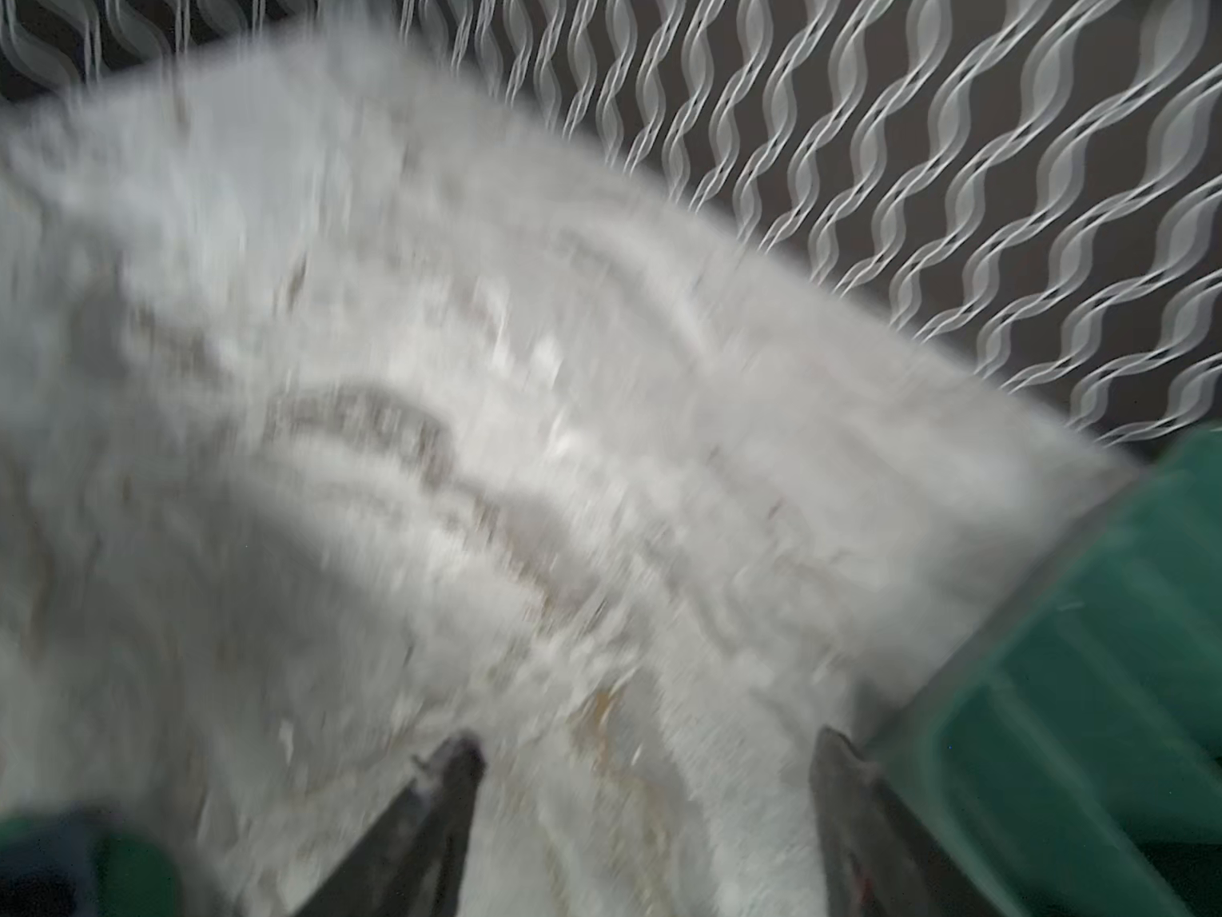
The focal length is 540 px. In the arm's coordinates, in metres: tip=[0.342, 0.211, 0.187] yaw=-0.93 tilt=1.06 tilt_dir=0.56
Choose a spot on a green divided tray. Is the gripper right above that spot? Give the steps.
Green divided tray: at (1193, 699)
Where the gripper would land: (583, 815)
Gap right in the picture ~ 0.292 m
Gap up in the picture ~ 0.043 m
Picture right, in the arm's axes = (cos(yaw), sin(yaw)) = (cos(-0.93), sin(-0.93)) = (0.598, -0.802)
Picture up, in the arm's axes = (-sin(yaw), cos(yaw)) = (0.802, 0.598)
Move = gap right * picture right + gap up * picture up = 0.292 * (0.598, -0.802) + 0.043 * (0.802, 0.598) = (0.209, -0.208) m
New position = tip + move = (0.342, 0.211) + (0.209, -0.208) = (0.551, 0.003) m
Length of the move = sqrt(0.209**2 + (-0.208)**2) = 0.295 m
Lined up (within 0.02 m)? 0.295 >= 0.02, so no
